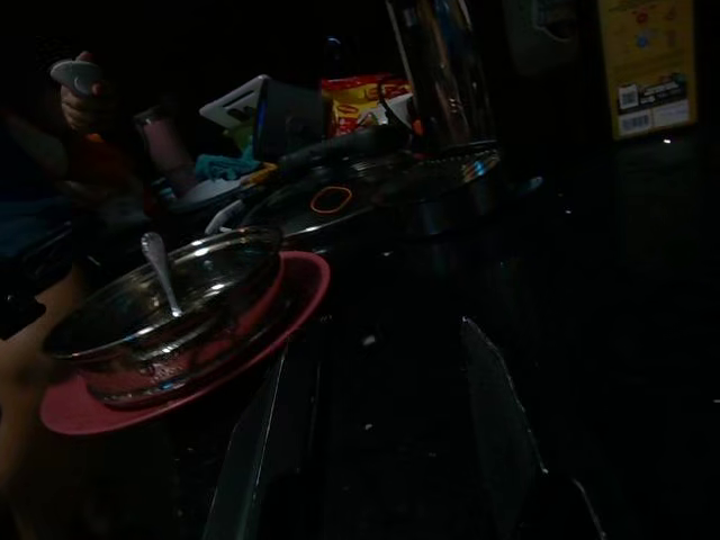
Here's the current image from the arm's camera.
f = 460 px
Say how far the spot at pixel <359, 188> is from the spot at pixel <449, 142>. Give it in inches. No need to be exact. I'd say 5 in.
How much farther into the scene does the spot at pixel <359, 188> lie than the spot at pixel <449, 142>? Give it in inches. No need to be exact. Roughly 4 in.
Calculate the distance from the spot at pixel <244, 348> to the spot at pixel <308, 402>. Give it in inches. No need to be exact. About 8 in, straight-line.
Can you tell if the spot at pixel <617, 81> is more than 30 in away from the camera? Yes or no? No
